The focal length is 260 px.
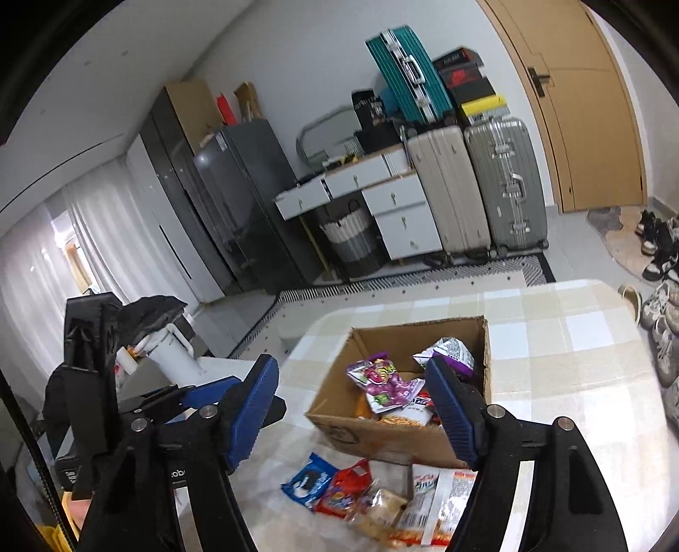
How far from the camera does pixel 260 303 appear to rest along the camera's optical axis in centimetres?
228.6

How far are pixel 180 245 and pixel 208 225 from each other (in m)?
0.723

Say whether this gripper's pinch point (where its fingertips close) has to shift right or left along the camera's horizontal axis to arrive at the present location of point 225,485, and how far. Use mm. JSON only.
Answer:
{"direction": "left", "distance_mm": 33}

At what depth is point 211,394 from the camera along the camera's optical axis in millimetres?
197

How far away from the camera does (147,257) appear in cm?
251.2

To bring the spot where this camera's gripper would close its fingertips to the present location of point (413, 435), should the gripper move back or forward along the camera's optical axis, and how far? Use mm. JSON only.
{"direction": "forward", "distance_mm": 74}

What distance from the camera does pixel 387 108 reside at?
1.175 meters

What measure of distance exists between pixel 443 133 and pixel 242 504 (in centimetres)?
150.3

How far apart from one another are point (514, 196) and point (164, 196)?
3.089 meters

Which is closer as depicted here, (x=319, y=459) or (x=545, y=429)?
(x=545, y=429)

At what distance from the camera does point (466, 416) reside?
7.4 centimetres

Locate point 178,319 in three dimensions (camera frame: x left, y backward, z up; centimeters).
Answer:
(115.4, -146.1, -16.5)

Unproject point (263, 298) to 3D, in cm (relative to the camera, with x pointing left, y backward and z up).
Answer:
(82.2, -235.7, -3.7)

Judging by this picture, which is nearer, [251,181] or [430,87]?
[430,87]

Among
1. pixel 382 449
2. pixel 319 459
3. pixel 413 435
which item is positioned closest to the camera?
pixel 413 435

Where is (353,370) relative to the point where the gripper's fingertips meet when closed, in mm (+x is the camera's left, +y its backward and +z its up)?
(-2, -187, -58)

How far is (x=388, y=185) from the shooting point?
1345 millimetres

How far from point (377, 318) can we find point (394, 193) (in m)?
1.024

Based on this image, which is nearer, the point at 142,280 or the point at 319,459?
the point at 319,459

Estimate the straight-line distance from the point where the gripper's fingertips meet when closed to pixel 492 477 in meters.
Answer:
0.089

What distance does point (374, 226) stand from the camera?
1.723 metres

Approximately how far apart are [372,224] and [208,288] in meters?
2.194

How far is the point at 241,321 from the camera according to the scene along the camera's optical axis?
7.058ft

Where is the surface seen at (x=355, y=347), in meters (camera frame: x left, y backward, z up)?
(-0.007, -0.375, -0.077)

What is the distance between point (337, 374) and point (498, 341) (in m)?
0.251

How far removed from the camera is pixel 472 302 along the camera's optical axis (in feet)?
1.508

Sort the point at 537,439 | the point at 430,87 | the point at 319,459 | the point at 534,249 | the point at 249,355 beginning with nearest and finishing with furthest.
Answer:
the point at 537,439
the point at 319,459
the point at 430,87
the point at 534,249
the point at 249,355
